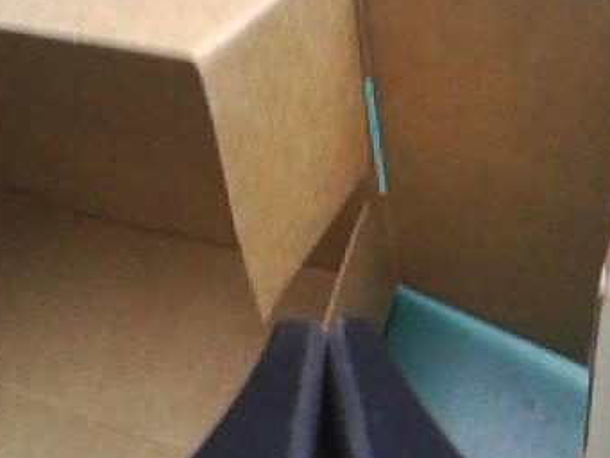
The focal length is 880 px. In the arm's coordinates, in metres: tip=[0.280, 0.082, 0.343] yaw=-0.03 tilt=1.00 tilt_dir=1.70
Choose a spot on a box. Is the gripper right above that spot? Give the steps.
Box: pixel (72, 147)
Spot straight below the gripper: below the image
Offset right in the image: about -0.173 m
Offset up in the image: about 0.208 m
Image right, in the arm's axes = (cos(yaw), sin(yaw)) = (cos(-0.03), sin(-0.03)) = (1.000, -0.030)
Image up, in the arm's axes = (-sin(yaw), cos(yaw)) = (0.030, 1.000)
Move = offset right * image right + offset up * image up = -0.173 * (1.000, -0.030) + 0.208 * (0.030, 1.000) = (-0.167, 0.213) m
Target = tip + move = (0.280, 0.082) + (-0.167, 0.213) = (0.113, 0.295) m
Length of the move = sqrt((-0.167)^2 + 0.213^2) = 0.271 m
Lined up (within 0.02 m)? 0.271 >= 0.02, so no
